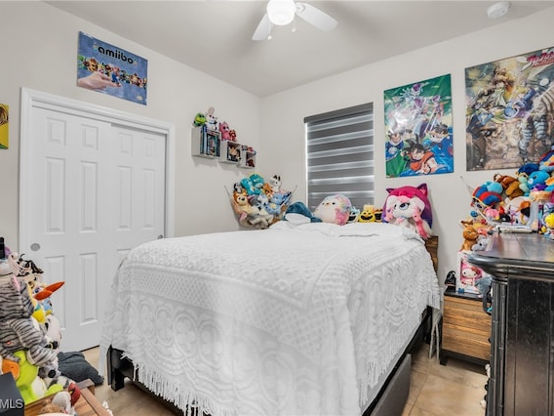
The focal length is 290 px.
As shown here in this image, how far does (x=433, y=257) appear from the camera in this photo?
264 centimetres

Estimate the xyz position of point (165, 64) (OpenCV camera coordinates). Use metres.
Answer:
(-1.15, -1.46, 2.94)

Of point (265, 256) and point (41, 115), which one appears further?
point (41, 115)

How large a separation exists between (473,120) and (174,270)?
2718mm

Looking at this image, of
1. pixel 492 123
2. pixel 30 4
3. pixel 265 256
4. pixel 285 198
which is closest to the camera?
pixel 265 256

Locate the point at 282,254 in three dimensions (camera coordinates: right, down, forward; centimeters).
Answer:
(2, 22, 135)

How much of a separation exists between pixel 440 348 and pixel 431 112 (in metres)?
2.03

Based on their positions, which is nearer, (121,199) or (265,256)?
(265,256)

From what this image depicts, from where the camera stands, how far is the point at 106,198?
2543 mm

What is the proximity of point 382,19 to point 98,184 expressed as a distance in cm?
276

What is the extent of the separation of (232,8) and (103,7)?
100 cm

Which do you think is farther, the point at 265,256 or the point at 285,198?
the point at 285,198

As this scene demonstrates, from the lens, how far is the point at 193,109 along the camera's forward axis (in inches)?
126

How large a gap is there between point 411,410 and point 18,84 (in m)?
3.32

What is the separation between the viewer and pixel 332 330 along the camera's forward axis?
0.97 metres

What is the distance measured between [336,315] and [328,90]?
3.06 meters

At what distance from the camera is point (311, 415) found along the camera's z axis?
3.10ft

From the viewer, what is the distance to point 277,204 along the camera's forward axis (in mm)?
3658

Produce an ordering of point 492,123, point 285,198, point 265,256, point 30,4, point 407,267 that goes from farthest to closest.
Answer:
point 285,198 → point 492,123 → point 30,4 → point 407,267 → point 265,256

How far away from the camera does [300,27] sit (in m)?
2.50

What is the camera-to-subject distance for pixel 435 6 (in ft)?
7.43

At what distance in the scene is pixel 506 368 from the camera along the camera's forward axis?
86cm

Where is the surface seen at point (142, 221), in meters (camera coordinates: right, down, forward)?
(-1.32, 0.13, 2.81)
